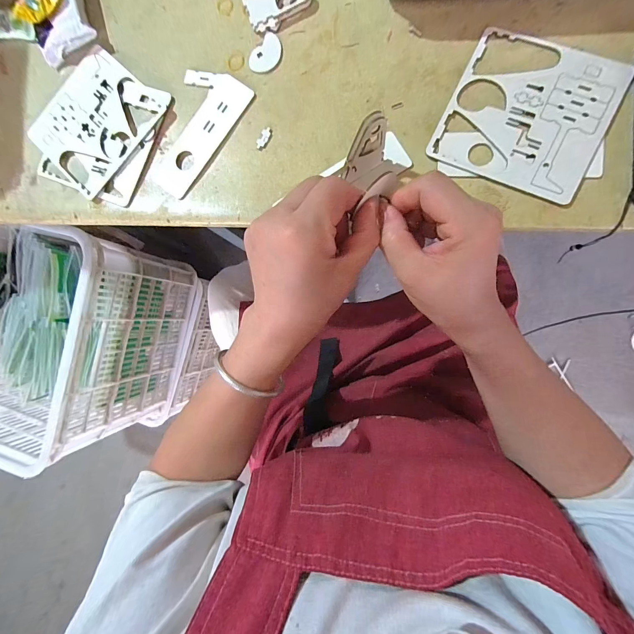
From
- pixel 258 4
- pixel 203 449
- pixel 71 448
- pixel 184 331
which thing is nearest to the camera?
pixel 203 449

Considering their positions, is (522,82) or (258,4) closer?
(522,82)

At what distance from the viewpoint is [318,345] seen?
1.866 ft

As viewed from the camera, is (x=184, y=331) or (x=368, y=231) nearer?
(x=368, y=231)

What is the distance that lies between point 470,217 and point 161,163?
1.148ft

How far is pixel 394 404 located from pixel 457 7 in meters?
0.454

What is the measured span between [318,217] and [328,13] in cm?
31.7

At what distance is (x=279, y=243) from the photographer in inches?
7.75

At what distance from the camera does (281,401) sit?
0.498 m

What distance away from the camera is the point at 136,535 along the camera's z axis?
0.243 meters

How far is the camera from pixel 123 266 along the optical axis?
0.586 metres

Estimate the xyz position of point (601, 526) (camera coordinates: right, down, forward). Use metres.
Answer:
(0.206, 0.151, 0.226)

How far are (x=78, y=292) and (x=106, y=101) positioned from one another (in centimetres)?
28.7

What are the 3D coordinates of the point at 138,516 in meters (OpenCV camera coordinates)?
(-0.147, 0.164, 0.257)

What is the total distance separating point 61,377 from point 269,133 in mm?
496

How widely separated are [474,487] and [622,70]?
398 mm

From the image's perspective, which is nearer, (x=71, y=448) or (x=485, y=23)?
(x=485, y=23)

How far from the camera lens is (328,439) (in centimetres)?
33.1

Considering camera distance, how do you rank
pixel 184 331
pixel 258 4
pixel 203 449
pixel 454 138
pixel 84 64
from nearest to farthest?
pixel 203 449 → pixel 454 138 → pixel 258 4 → pixel 84 64 → pixel 184 331

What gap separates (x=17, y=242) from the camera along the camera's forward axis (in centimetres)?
73.2

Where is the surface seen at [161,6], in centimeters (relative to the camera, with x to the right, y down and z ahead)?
(-19.2, -38.3, 38.6)

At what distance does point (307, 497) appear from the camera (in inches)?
9.24

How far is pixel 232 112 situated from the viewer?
1.170 feet
